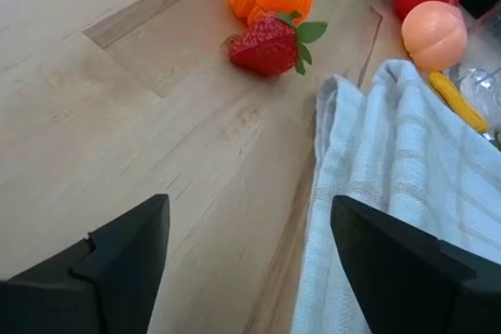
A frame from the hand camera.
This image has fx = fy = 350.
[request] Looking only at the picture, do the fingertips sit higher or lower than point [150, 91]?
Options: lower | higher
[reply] lower
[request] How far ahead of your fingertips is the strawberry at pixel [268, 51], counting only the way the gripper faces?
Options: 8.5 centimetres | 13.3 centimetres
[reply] 8.5 centimetres
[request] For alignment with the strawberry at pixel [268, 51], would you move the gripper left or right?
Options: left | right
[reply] right
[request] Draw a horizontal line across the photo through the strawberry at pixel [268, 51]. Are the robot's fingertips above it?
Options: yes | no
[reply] no
